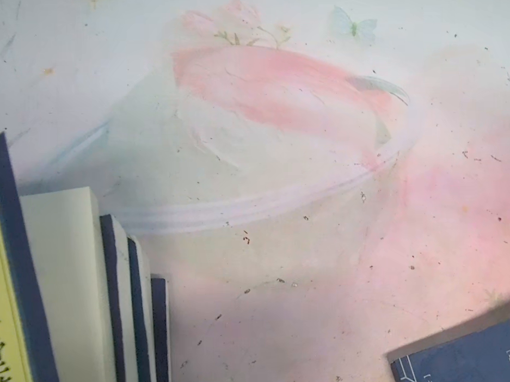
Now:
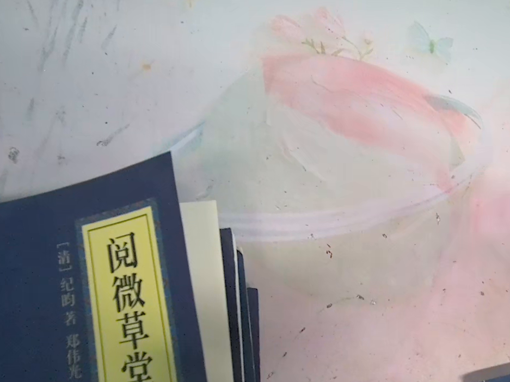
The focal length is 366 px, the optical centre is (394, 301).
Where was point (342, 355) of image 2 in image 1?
[261, 338]
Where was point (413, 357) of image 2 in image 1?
[339, 335]
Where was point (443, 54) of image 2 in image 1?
[367, 35]
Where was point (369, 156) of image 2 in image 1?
[288, 141]
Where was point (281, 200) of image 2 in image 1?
[193, 191]
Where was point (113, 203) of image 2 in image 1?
out of view
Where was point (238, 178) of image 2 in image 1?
[147, 173]
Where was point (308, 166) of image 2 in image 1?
[222, 156]
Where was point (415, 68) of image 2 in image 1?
[336, 51]
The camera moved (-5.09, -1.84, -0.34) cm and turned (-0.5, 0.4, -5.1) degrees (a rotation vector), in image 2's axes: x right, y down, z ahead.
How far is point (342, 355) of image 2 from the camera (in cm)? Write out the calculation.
Same point in image 1: (261, 338)
Lens distortion: small
With the camera's turn undone = (261, 338) rotated by (0.5, -0.4, 5.1) degrees = (256, 323)
Disparity in x = 256 - 342 = -86 px
Pixels from centre = 256 - 394 = -138 px
Depth = (focal length × move right - pixels from centre × move ahead) / disparity = (366 × (-5.09) - (-138) × (-0.34)) / (-86) = (-1862.94 - 46.92) / (-86) = -1909.86 / (-86) = 22.2 cm
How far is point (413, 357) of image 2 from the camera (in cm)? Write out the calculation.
Same point in image 1: (339, 335)
Lens distortion: small
With the camera's turn undone = (339, 335) rotated by (0.5, -0.4, 5.1) degrees = (334, 327)
Disparity in x = 334 - 413 = -79 px
Pixels from centre = 334 - 394 = -60 px
Depth = (focal length × move right - pixels from centre × move ahead) / disparity = (366 × (-5.09) - (-60) × (-0.34)) / (-79) = (-1862.94 - 20.4) / (-79) = -1883.34 / (-79) = 23.8 cm
